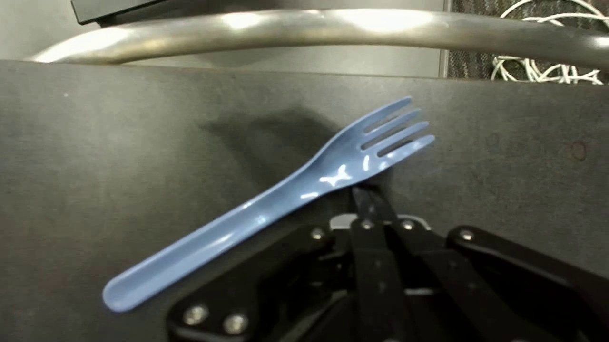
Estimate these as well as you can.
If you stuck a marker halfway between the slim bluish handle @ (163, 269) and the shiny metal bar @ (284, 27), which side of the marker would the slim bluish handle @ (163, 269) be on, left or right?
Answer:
Left
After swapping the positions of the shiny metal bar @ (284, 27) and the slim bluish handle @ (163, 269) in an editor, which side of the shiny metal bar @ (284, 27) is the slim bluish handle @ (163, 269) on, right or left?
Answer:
Right
